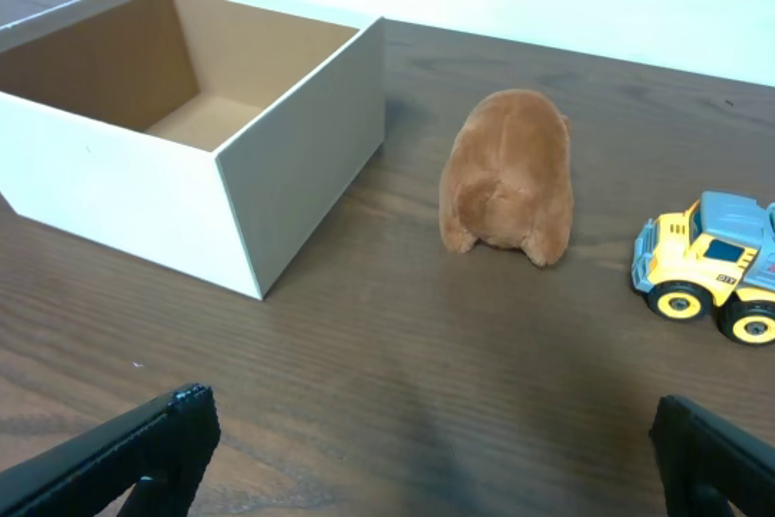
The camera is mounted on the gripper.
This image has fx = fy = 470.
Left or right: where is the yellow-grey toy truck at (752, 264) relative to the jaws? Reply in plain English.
In this image, the yellow-grey toy truck at (752, 264) sits on the gripper's right.
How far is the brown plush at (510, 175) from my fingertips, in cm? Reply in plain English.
From the fingertips, the distance to the brown plush at (510, 175) comes to 19.5 centimetres.
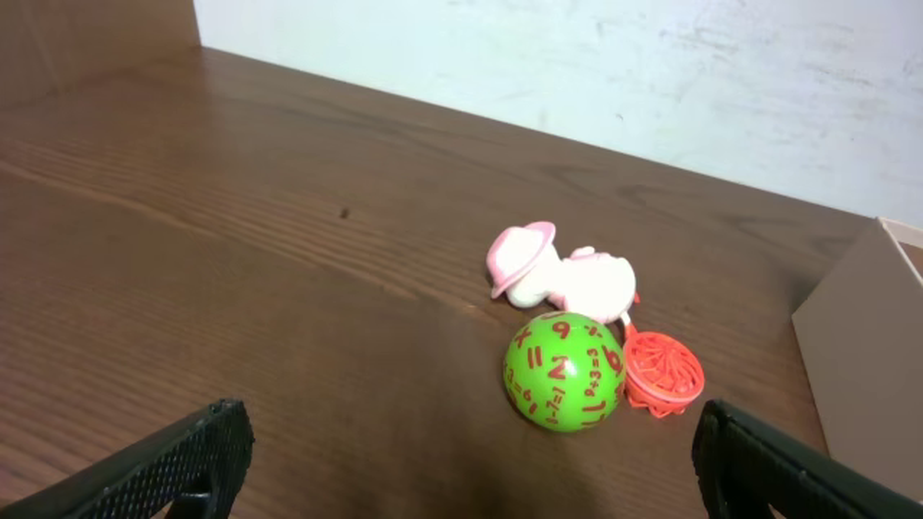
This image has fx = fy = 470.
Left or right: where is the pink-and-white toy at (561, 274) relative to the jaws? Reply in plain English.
In this image, the pink-and-white toy at (561, 274) sits on the gripper's right.
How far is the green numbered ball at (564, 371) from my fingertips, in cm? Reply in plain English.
From the fingertips, the distance to the green numbered ball at (564, 371) comes to 14.9 centimetres.
